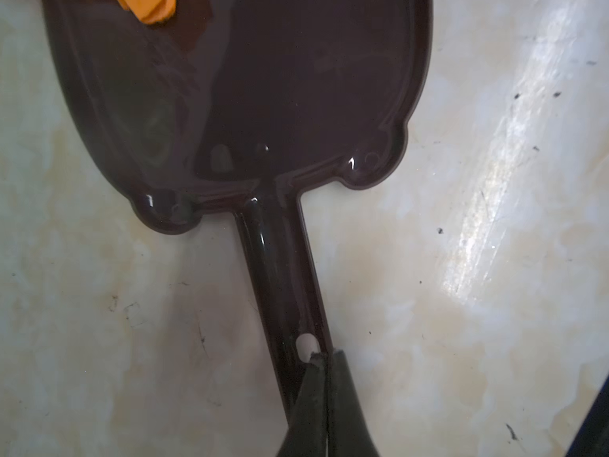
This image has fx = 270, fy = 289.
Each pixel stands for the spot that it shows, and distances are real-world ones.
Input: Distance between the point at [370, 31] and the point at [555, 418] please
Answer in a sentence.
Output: The vector from the point at [370, 31] to the point at [555, 418] has a length of 18.0 cm.
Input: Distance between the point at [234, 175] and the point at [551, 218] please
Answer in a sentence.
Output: The vector from the point at [234, 175] to the point at [551, 218] has a length of 13.9 cm.
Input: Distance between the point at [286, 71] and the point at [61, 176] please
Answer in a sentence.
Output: The vector from the point at [286, 71] to the point at [61, 176] has a length of 14.4 cm.
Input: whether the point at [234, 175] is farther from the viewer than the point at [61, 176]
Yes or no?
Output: No
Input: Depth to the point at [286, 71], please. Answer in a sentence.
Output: Along the camera's viewing axis, the point at [286, 71] is 11.7 cm out.
